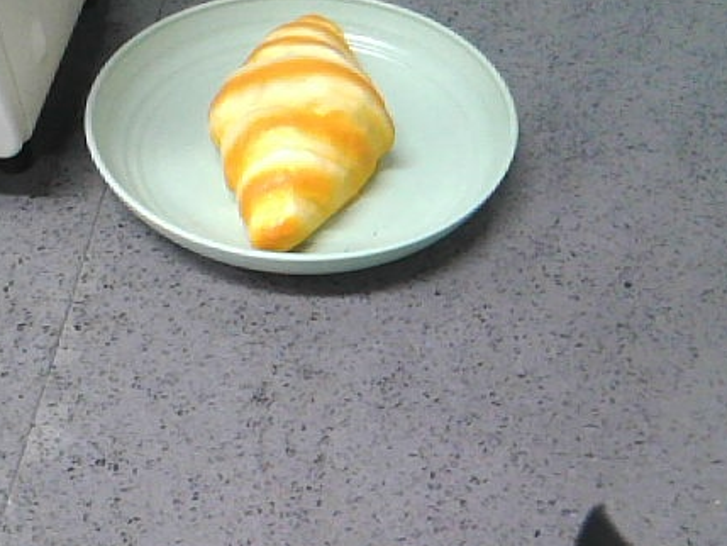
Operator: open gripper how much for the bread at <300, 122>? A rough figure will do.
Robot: 0.08 m or so.
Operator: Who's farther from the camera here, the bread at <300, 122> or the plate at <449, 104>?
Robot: The plate is further.
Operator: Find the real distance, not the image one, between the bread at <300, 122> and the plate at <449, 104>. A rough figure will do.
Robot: ~0.10 m
